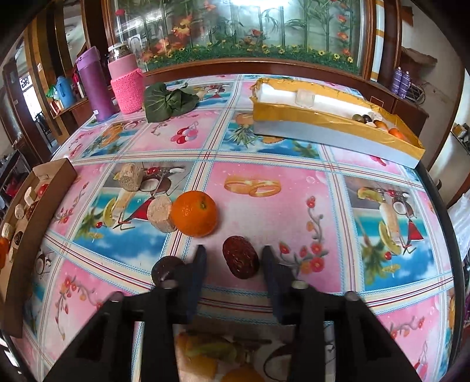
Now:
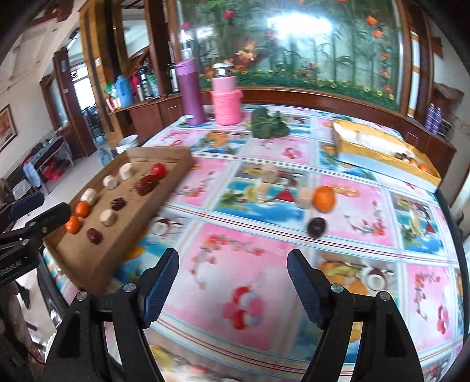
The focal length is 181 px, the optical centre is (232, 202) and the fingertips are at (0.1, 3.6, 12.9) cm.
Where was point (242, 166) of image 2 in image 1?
[115, 169]
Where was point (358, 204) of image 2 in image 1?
[275, 209]
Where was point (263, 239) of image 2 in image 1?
[106, 285]
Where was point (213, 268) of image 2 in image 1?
[66, 318]
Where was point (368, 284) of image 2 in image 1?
[267, 371]
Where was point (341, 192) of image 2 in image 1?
[244, 191]
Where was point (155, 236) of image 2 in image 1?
[37, 275]
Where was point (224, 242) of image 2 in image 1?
[75, 287]
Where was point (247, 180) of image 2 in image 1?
[112, 191]
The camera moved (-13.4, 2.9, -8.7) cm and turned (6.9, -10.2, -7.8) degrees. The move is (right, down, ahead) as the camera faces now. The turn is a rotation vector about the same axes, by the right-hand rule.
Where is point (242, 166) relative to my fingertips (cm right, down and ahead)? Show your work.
Match in image 1: (115, 169)
Lens distortion: too large to triangulate
Depth by eye ≈ 32.5 cm
Right of the camera ≈ 1.9 cm
Down from the camera ≈ -6.7 cm
Offset = (right, down, depth) - fingertips = (1.9, -6.7, 32.5) - (0.1, 3.6, 12.9) = (1.8, -10.3, 19.6) cm
Is that point where the fingertips would close? no
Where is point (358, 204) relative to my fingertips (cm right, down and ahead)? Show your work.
Match in image 1: (275, 209)
Lens distortion: too large to triangulate
Depth by eye ≈ 23.1 cm
Right of the camera ≈ 19.6 cm
Down from the camera ≈ 0.3 cm
Offset = (right, down, depth) - fingertips = (19.6, 0.3, 23.1) - (0.1, 3.6, 12.9) = (19.5, -3.3, 10.2) cm
Is that point where the fingertips would close? no
